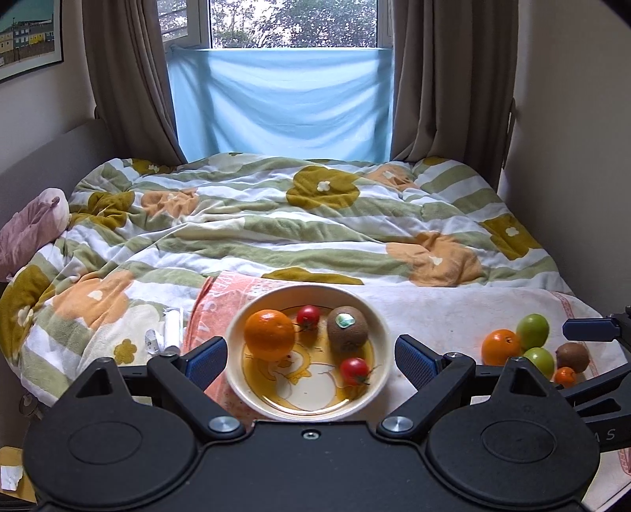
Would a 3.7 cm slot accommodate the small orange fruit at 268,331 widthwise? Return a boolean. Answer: False
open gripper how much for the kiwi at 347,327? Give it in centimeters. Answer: 4.9
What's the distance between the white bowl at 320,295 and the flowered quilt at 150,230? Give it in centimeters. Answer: 79.7
